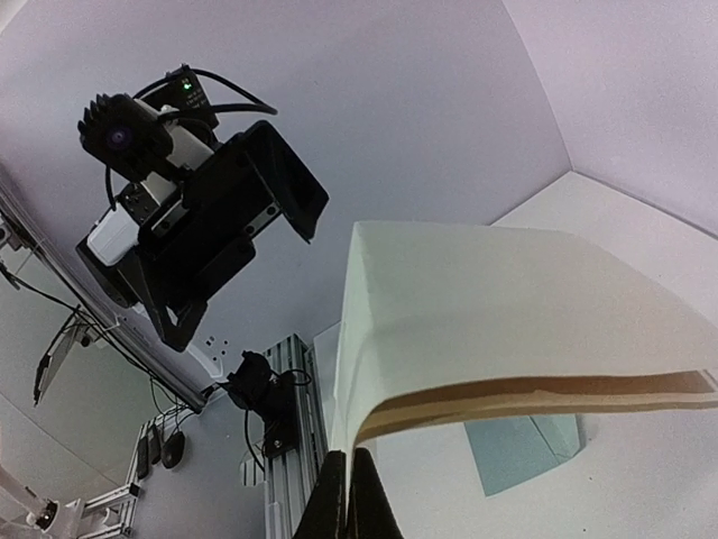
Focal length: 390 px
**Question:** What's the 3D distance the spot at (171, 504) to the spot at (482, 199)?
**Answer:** 92.7 cm

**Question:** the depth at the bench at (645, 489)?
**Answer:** 27.4 cm

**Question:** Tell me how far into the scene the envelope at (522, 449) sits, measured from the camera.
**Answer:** 40.4 cm

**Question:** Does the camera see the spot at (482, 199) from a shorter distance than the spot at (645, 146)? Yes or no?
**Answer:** no

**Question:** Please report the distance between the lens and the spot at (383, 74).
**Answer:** 63.9 cm

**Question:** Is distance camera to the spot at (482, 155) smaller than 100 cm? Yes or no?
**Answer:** yes

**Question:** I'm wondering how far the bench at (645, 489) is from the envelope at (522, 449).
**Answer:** 16.3 cm

